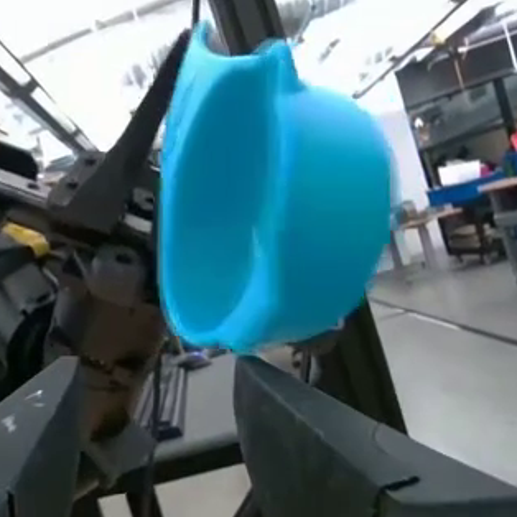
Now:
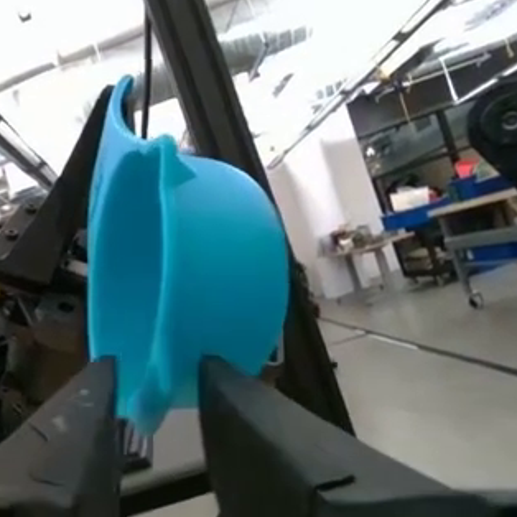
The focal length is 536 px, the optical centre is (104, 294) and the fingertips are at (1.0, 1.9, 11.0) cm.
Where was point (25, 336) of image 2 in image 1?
[78, 288]
